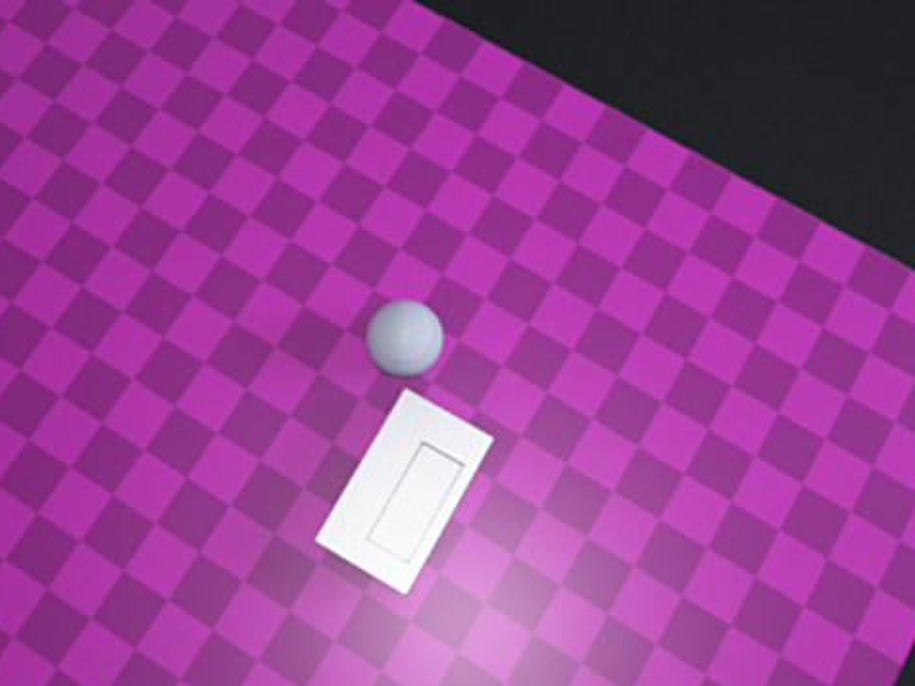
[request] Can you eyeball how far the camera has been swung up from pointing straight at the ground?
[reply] approx. 14°
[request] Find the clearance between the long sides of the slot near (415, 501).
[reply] approx. 2.3 cm
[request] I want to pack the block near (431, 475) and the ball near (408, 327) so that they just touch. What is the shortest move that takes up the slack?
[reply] approx. 0.6 cm
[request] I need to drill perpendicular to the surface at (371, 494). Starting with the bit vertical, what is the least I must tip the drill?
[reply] approx. 0°
